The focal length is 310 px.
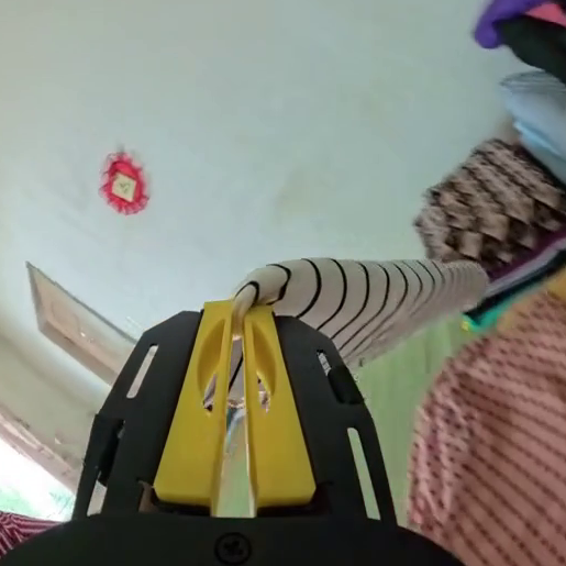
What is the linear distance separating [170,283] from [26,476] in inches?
103.95

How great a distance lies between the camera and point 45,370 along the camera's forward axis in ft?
7.616

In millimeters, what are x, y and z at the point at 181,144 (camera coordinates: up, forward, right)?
(418, 843, -289)

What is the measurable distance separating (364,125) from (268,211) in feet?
1.201

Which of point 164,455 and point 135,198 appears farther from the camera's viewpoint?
point 135,198

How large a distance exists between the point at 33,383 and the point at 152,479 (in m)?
3.371

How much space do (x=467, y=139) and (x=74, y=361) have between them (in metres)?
2.569

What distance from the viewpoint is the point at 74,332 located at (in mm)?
1774

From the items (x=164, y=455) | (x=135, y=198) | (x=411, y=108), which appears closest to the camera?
(x=164, y=455)

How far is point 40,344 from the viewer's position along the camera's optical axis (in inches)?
80.91

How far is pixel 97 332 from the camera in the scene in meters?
1.625

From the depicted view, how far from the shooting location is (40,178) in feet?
3.321

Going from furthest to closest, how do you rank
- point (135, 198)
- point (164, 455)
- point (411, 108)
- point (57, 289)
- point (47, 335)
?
point (47, 335)
point (57, 289)
point (135, 198)
point (411, 108)
point (164, 455)

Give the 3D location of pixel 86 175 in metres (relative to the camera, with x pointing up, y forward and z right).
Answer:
(0.417, 0.962, -0.712)

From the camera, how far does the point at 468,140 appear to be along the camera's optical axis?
0.662 metres

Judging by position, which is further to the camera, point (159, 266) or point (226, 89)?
point (159, 266)

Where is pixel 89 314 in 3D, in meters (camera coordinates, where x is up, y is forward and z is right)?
(-0.167, 1.520, -1.090)

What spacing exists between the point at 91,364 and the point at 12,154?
1567mm

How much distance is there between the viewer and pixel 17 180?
3.426ft

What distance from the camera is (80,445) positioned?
224.1 centimetres

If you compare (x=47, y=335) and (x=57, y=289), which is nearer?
(x=57, y=289)

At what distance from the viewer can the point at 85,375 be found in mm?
2009

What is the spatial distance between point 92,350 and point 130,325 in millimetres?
715
